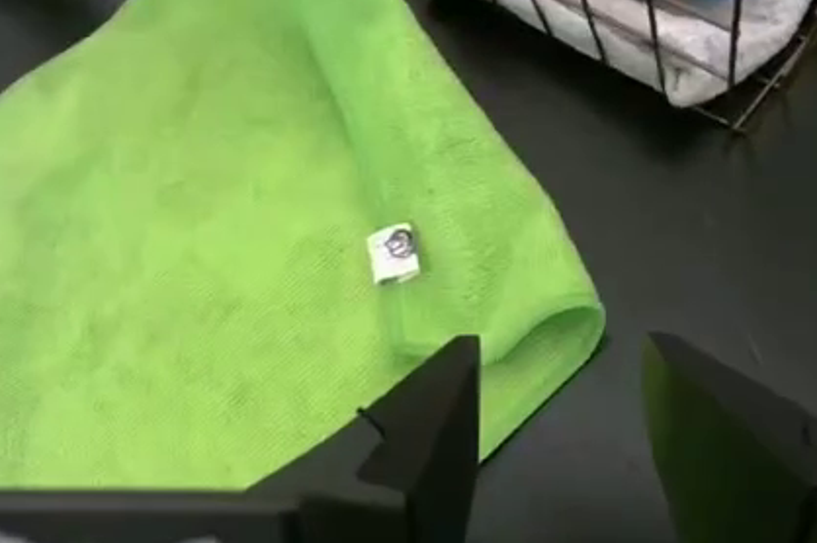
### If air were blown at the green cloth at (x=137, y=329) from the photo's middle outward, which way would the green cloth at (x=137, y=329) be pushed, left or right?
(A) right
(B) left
B

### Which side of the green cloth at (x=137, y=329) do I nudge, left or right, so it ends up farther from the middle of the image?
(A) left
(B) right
B

